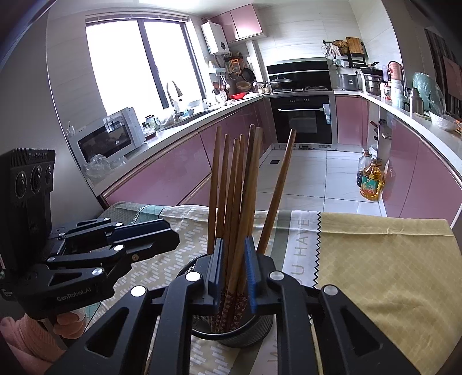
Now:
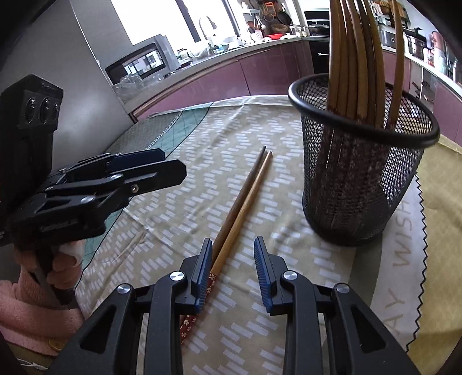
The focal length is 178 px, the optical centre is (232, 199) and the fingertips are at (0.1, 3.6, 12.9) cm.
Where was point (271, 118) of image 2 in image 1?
[202, 236]
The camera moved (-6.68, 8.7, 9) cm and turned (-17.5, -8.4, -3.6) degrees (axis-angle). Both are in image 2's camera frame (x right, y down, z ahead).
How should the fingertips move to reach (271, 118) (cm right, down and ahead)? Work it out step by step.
In image 1: (202, 236)
Lens distortion: too large to triangulate
Depth ≈ 24.5 cm
Right of the camera ≈ 5.9 cm
Down from the camera ≈ -12.3 cm
Offset = (right, down, depth) - fingertips = (5.9, -12.3, 24.5) - (0.1, 3.6, 12.9) = (5.8, -15.9, 11.6) cm
Between the fingers? no
